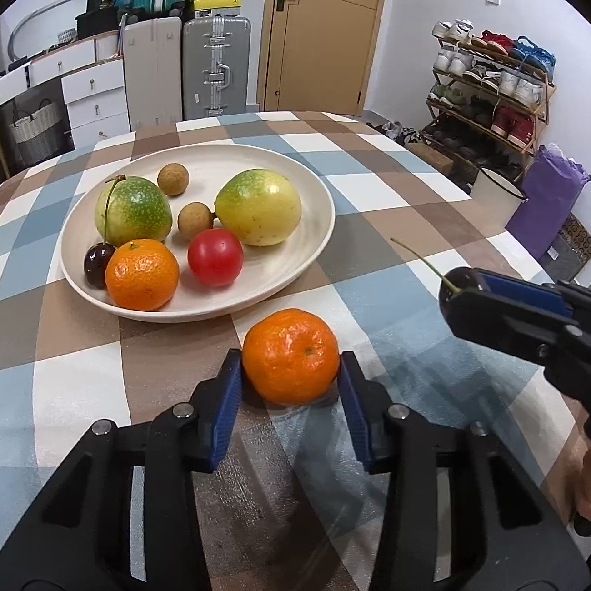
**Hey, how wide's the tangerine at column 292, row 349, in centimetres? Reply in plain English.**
From the image, the width of the tangerine at column 292, row 349 is estimated at 4.4 centimetres.

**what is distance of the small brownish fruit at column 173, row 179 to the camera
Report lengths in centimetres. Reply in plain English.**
Looking through the camera, the small brownish fruit at column 173, row 179 is about 22.9 centimetres away.

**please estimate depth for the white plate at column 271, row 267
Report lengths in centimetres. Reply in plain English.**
The camera sees the white plate at column 271, row 267 at a depth of 19.8 centimetres.

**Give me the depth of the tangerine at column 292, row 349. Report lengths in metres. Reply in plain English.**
The camera sees the tangerine at column 292, row 349 at a depth of 0.119 metres.

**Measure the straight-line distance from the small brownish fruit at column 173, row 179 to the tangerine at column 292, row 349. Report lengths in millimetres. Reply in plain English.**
The distance from the small brownish fruit at column 173, row 179 to the tangerine at column 292, row 349 is 199 millimetres.

